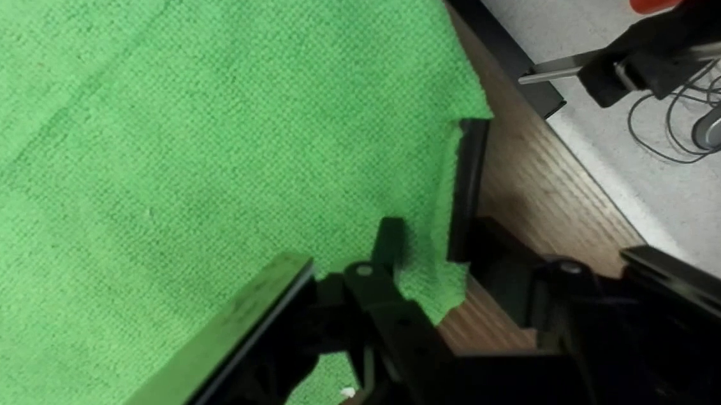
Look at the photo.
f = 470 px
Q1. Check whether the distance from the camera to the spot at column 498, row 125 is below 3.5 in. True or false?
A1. False.

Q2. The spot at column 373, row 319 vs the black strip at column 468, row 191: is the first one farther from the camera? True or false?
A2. False.

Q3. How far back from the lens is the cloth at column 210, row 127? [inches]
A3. 6.1

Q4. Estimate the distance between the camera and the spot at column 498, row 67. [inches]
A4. 6.5

